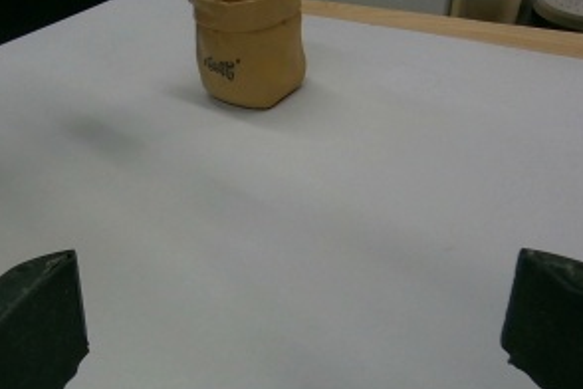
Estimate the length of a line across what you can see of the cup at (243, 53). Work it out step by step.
True size ≈ 7.9 cm
Opposite edges: (197, 53), (304, 53)
Size in pixels = 304 − 197 = 107 px
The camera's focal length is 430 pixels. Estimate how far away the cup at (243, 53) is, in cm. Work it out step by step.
Depth = focal length × true size / size in pixels = 430 × 7.9 / 107 = 31.7 cm
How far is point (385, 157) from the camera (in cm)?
26.1
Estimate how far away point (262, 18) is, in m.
0.280
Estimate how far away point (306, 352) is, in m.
0.177
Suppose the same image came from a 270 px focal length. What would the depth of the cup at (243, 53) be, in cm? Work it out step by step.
Depth = focal length × true size / size in pixels = 270 × 7.9 / 107 = 19.9 cm
